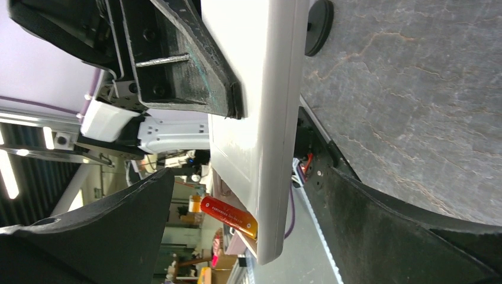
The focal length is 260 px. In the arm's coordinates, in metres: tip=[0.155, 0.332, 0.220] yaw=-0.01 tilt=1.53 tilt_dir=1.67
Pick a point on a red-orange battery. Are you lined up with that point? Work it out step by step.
Red-orange battery: at (228, 216)
Going straight down, the gripper lands at: (247, 172)
Gap right in the image ≈ -0.004 m
Gap up in the image ≈ -0.026 m
Image right, in the arm's axes = (cos(yaw), sin(yaw)) = (cos(-0.01), sin(-0.01)) = (1.000, -0.010)
Image up, in the arm's axes = (-sin(yaw), cos(yaw)) = (0.010, 1.000)
Move = gap right × image right + gap up × image up = -0.004 × (1.000, -0.010) + (-0.026) × (0.010, 1.000) = (-0.004, -0.026) m
New position = tip + move = (0.155, 0.332) + (-0.004, -0.026) = (0.151, 0.306) m
Length of the move = √((-0.004)² + (-0.026)²) = 0.026 m
Lined up (within 0.02 m)? 0.026 ≥ 0.02, so no
